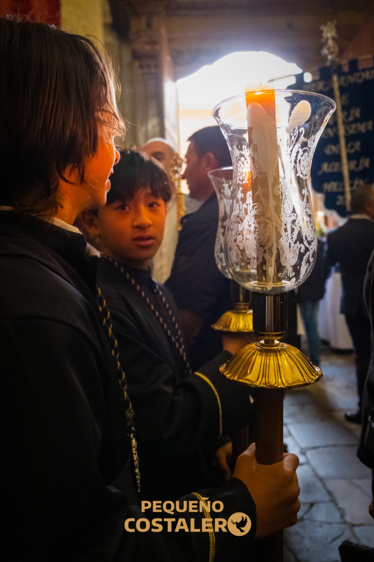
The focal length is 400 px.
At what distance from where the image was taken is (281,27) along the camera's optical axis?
4.31 meters

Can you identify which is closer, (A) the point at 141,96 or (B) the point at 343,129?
(B) the point at 343,129

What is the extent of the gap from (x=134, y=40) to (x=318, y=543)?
450 centimetres

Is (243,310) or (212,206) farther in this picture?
(212,206)

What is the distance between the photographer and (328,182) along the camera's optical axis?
3.44 m

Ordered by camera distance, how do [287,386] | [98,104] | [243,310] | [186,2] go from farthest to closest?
[186,2] → [243,310] → [98,104] → [287,386]

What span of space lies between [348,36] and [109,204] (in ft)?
14.9

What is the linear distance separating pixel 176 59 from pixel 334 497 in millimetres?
4402

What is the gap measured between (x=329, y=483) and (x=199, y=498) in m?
1.92

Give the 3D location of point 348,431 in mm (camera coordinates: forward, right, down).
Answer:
(2719, 1110, 1033)

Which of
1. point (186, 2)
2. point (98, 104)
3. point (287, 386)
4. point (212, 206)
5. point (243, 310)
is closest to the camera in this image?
point (287, 386)

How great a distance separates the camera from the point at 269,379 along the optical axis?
21.2 inches

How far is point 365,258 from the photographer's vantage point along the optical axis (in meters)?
3.01

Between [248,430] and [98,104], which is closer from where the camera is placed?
[98,104]

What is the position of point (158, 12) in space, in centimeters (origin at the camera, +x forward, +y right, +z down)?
(410, -29, -277)

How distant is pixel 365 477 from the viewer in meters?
2.20

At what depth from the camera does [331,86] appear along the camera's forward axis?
10.6 ft

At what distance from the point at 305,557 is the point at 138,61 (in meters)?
4.40

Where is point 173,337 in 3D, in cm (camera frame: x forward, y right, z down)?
(108, -4, 15)

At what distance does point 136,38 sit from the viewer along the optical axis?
4.12 metres

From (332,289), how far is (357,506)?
10.0 feet

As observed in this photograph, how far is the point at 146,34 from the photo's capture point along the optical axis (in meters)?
4.11

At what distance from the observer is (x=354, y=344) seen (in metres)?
2.95
